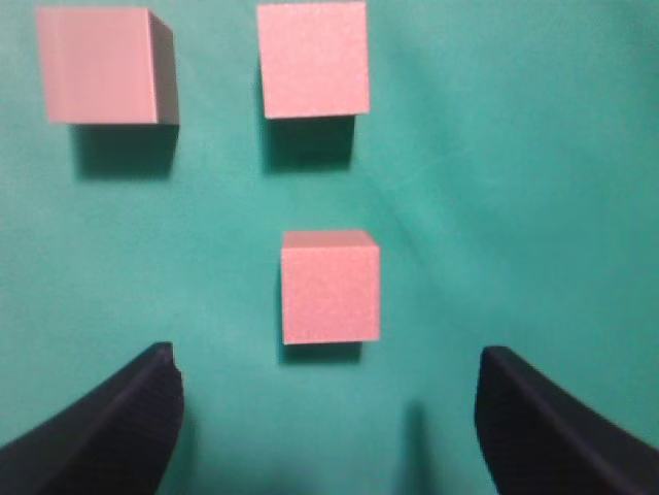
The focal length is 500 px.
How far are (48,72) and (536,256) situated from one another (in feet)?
0.56

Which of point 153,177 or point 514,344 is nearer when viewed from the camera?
point 153,177

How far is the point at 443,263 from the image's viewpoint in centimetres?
18.7

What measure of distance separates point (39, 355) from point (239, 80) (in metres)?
0.12

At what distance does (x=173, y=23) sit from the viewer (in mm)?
163

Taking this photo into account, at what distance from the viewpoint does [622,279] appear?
199mm

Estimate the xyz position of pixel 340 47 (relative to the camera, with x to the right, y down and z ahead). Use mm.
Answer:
(2, -50, 140)

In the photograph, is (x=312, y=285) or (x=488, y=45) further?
(x=488, y=45)

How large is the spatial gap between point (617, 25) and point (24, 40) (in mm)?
198

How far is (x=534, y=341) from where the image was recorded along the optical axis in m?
0.20

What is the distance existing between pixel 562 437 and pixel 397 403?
0.12 meters

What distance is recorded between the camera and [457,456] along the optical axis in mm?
200

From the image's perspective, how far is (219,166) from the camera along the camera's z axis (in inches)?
6.78

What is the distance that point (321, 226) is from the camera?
179mm

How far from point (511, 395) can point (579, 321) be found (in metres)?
0.13

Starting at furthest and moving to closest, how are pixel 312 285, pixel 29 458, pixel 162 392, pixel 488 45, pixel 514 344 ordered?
1. pixel 514 344
2. pixel 488 45
3. pixel 312 285
4. pixel 162 392
5. pixel 29 458

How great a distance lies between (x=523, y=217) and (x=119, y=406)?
152 mm

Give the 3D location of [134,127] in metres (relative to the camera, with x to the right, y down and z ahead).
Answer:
(-0.065, -0.033, 0.168)

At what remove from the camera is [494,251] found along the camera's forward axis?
189 mm

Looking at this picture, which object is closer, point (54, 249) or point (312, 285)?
point (312, 285)

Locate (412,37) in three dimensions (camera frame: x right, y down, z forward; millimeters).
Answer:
(27, -64, 170)

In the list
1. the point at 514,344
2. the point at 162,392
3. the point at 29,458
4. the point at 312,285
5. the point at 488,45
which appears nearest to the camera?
the point at 29,458

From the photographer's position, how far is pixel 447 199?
182mm
